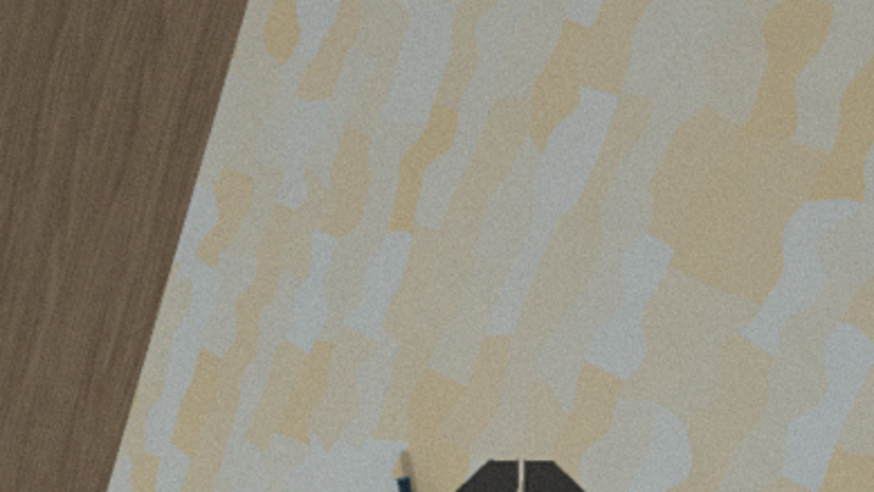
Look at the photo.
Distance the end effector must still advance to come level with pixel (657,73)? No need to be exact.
22 cm from the fingertips.
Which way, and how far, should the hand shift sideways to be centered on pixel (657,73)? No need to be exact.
Something like 6 cm to the right.
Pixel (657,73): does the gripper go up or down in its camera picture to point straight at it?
Needs to go up.
